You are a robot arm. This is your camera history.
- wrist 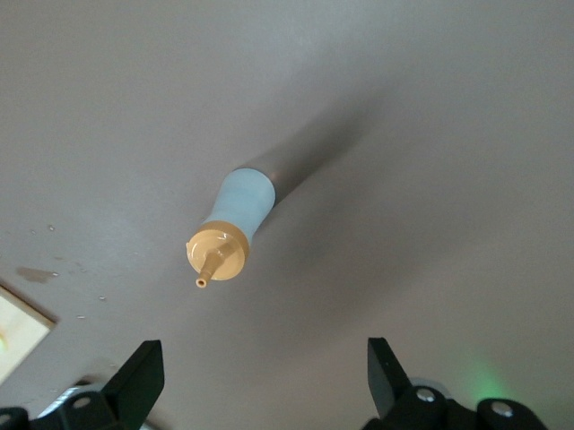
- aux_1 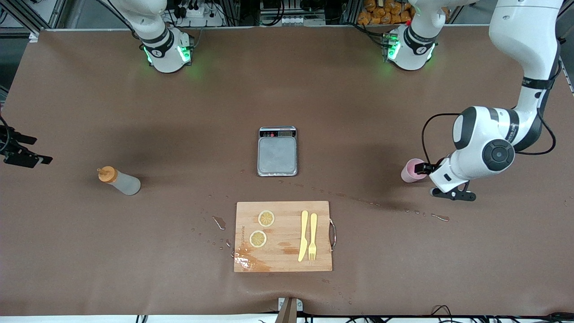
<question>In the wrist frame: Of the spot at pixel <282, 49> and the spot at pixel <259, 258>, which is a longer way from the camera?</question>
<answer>the spot at pixel <259, 258></answer>
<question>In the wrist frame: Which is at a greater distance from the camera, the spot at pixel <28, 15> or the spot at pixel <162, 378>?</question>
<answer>the spot at pixel <28, 15></answer>
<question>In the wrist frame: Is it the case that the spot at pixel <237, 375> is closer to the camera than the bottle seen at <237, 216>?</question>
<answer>no</answer>
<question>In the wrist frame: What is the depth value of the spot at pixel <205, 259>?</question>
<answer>12.1 inches</answer>
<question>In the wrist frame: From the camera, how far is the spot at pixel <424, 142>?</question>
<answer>16.0 inches</answer>
